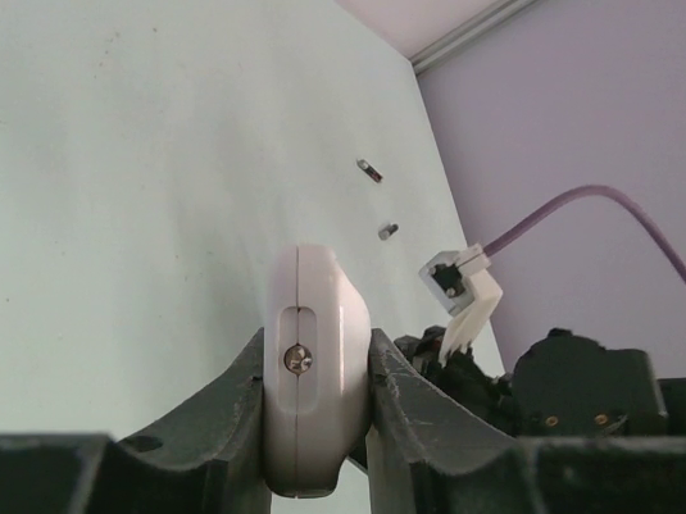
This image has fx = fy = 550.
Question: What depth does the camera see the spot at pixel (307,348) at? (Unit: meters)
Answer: 0.103 meters

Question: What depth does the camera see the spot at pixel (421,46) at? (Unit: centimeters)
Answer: 100.8 centimeters

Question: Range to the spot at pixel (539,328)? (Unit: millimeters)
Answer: 861 millimeters

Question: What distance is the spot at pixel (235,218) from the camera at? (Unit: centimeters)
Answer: 48.1 centimeters

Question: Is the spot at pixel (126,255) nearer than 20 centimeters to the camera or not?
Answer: No

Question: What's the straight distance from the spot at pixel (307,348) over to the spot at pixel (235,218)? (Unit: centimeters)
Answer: 39.1 centimeters

